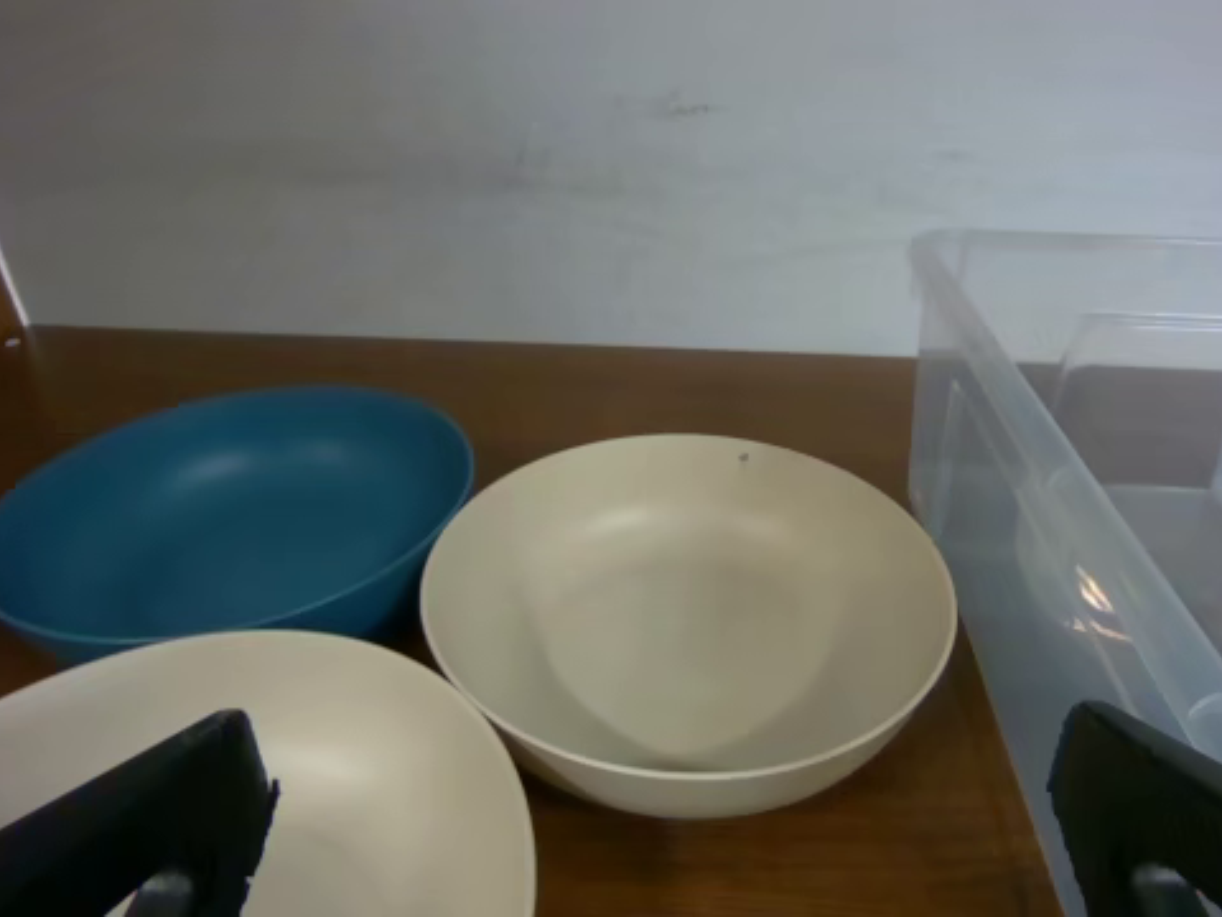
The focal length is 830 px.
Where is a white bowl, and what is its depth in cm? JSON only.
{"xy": [686, 599], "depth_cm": 37.1}
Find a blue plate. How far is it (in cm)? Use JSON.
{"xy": [245, 513], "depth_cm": 42.6}
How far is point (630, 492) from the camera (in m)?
0.402
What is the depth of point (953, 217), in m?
0.566
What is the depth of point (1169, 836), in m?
0.075
